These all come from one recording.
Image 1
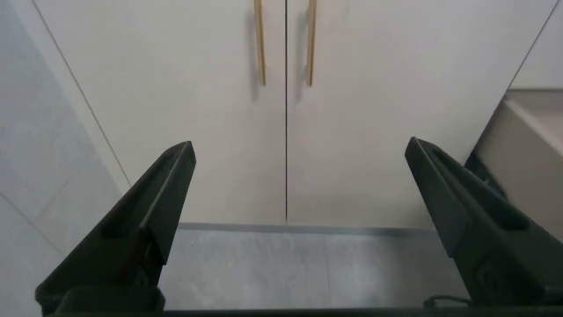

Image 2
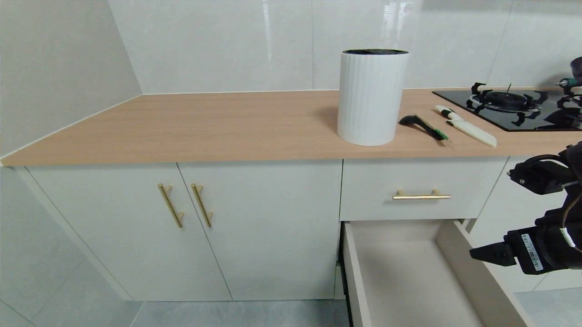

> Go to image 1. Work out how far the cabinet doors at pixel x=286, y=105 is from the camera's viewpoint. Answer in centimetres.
About 54.2 centimetres.
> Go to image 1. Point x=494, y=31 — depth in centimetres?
About 43.2 centimetres.
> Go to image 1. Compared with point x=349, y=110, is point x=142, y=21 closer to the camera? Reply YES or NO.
YES.
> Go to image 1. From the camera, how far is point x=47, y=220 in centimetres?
About 52.6 centimetres.
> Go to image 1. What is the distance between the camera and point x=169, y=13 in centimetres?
About 44.1 centimetres.
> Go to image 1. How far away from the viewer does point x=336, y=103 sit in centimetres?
About 53.4 centimetres.
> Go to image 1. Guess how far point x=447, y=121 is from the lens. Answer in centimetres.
About 54.9 centimetres.
